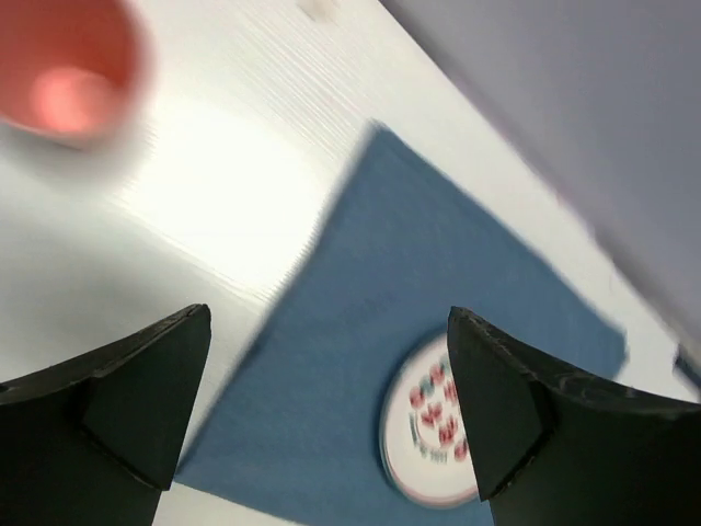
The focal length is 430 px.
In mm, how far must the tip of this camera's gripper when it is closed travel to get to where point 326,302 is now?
255

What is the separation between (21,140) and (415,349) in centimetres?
38.0

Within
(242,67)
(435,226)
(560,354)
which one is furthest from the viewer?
(560,354)

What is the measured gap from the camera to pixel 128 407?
3.71 inches

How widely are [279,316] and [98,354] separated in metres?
0.290

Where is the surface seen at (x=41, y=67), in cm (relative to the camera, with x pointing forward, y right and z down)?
(29.7, -21.1, -14.0)

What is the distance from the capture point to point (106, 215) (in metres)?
0.326

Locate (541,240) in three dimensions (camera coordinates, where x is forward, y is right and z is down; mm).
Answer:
(518, 241, -32)

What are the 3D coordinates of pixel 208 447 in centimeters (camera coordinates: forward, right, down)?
(36.9, -11.5, 15.6)

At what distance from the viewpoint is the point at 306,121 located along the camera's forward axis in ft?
1.265

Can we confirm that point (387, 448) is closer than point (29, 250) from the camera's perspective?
No

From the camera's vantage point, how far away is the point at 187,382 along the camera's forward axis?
0.130 meters

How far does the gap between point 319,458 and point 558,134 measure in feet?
1.356

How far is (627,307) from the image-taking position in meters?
0.598

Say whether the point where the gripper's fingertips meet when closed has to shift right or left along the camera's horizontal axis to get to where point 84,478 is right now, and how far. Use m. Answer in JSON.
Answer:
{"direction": "left", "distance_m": 0.042}

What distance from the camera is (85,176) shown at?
1.045 feet

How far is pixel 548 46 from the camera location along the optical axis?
366mm

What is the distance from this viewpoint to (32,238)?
1.009 ft

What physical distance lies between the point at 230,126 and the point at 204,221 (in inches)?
3.26

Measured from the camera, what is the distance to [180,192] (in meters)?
0.346

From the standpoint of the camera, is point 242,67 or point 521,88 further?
point 521,88

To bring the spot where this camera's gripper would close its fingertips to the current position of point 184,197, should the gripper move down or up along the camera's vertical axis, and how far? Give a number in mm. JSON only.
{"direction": "up", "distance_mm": 73}

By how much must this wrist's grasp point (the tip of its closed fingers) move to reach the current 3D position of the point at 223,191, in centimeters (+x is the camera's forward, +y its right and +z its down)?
(21.1, -9.4, -8.0)

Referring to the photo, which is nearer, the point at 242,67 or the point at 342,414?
the point at 242,67

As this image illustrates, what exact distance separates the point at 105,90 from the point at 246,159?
0.114 m

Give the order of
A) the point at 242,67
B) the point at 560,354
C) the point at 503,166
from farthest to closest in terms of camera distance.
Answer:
the point at 560,354 → the point at 503,166 → the point at 242,67
